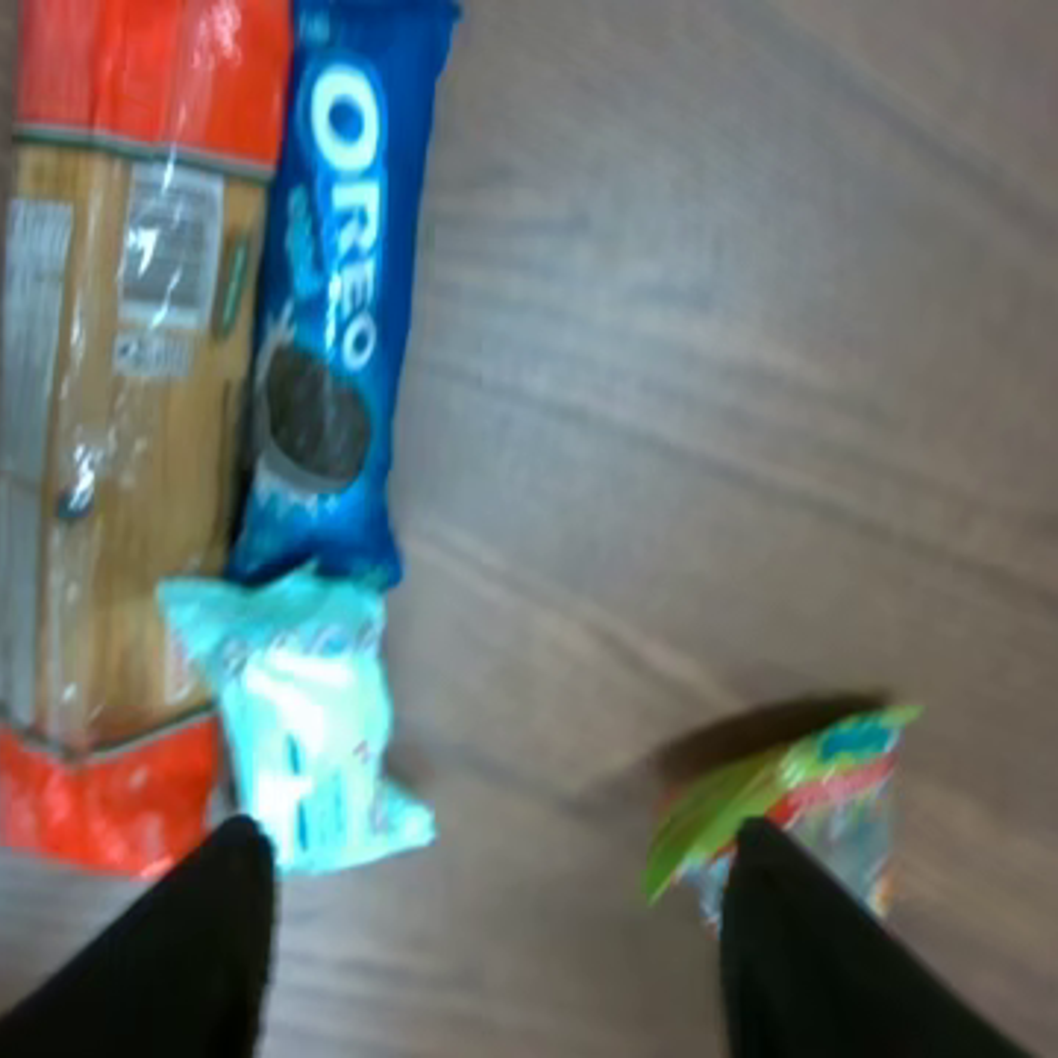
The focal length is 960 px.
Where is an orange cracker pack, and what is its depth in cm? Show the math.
Pixel: (151, 77)
Endpoints: (2, 422), (239, 440)
Size in pixels = √((239 − 2)² + (440 − 422)²) = 238 px
Actual size ≈ 7.0 cm
Depth = focal length × actual size / size in pixels = 960 × 7.0 / 238 = 28.2 cm
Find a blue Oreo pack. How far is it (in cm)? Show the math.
Pixel: (395, 48)
Endpoints: (261, 282), (410, 297)
Size in pixels = √((410 − 261)² + (297 − 282)²) = 150 px
Actual size ≈ 4.7 cm
Depth = focal length × actual size / size in pixels = 960 × 4.7 / 150 = 30.1 cm
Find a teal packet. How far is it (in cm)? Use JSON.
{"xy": [283, 642], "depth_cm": 30.5}
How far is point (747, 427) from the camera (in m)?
0.358
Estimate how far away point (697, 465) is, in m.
0.359
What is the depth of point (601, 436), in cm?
35.2
